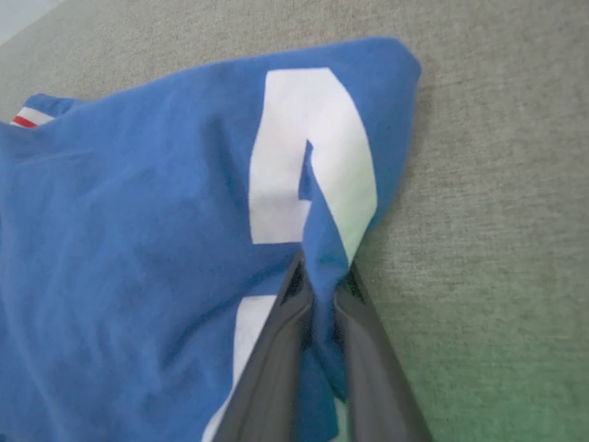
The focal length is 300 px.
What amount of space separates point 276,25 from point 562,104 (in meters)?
0.118

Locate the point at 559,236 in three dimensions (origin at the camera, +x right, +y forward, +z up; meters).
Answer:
(0.074, 0.076, -0.004)

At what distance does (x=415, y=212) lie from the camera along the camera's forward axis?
0.094 m

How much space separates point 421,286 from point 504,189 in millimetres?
38

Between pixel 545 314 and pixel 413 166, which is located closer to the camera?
pixel 545 314

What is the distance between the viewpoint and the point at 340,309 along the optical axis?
7.4cm

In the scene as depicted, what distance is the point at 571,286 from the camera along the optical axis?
7.3cm

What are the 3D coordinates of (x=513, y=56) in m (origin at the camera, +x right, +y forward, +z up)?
(0.071, 0.091, 0.054)

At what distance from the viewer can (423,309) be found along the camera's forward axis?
0.087m

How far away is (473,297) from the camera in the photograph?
8.3 centimetres

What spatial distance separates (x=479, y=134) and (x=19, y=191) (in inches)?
7.17

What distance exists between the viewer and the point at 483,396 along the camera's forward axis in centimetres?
7.7

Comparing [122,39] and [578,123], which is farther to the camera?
[122,39]

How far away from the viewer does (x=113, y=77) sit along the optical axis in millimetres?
182

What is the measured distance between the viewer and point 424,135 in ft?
0.319

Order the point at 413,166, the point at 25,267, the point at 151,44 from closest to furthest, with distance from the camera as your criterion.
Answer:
the point at 413,166, the point at 25,267, the point at 151,44

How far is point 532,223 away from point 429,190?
0.030m

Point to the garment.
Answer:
[116, 245]
